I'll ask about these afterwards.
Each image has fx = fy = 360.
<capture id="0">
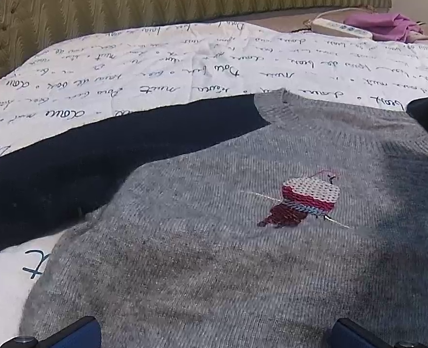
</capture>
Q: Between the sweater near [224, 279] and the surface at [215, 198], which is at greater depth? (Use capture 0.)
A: The surface at [215, 198] lies farther out.
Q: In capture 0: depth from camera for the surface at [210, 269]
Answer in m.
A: About 0.161 meters.
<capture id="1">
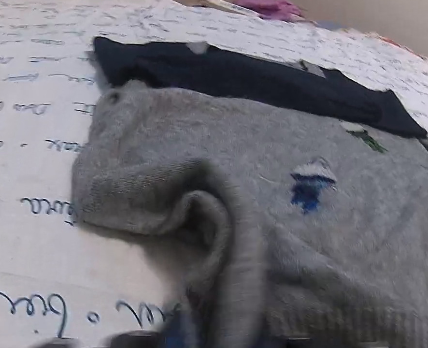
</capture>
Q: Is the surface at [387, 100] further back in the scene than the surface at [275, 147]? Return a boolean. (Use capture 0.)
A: True
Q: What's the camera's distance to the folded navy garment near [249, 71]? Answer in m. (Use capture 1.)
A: 0.385 meters or so.
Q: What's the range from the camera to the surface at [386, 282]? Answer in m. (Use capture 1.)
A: 0.187 meters.
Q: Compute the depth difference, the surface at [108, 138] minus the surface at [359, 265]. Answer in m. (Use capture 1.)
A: It's 0.044 meters deeper.
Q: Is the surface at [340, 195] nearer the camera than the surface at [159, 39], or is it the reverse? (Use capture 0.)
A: The surface at [340, 195] is closer to the camera.
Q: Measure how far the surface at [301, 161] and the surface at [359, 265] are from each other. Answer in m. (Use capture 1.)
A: It's about 0.112 meters.
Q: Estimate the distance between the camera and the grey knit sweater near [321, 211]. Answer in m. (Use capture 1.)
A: About 0.230 meters from the camera.
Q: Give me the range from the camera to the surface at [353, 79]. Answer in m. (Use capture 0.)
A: Estimated at 0.427 meters.
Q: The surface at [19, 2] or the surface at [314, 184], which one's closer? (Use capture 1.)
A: Looks like the surface at [314, 184].
